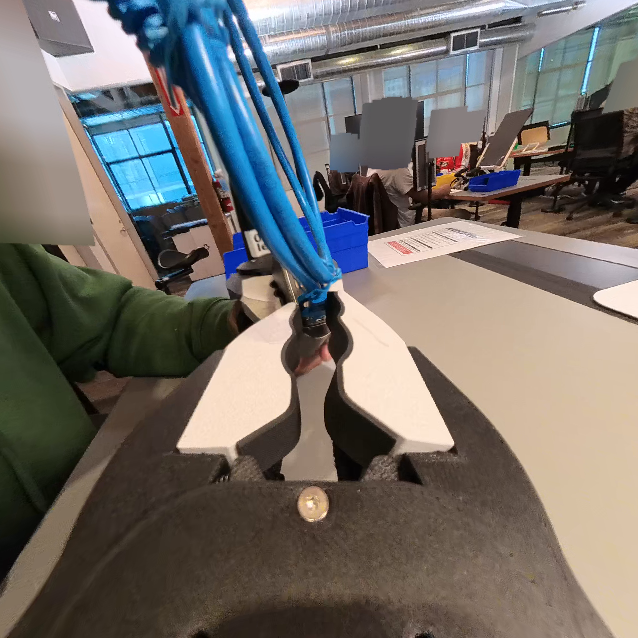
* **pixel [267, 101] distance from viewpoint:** 2.8 m
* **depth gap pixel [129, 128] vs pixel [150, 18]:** 4.2 m
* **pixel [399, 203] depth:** 2.1 m
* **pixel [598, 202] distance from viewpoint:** 3.2 m
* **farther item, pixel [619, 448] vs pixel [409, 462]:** pixel [619, 448]
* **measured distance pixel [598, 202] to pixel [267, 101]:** 4.0 m
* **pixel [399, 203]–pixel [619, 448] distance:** 2.2 m
